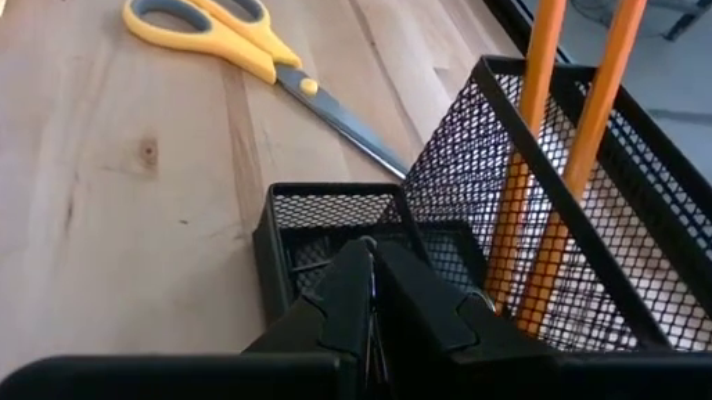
sensor-to-surface at (475, 42) distance ... 34.8 cm.
the surface at (178, 176) or the surface at (485, 152) nearer camera ... The surface at (485, 152).
depth to the surface at (366, 230) ... 18.6 cm.
d(the surface at (247, 104), the surface at (673, 229)) ... 25.2 cm.
the surface at (477, 201) depth ... 14.3 cm.
the surface at (475, 42)–the surface at (366, 230) distance ... 22.8 cm.
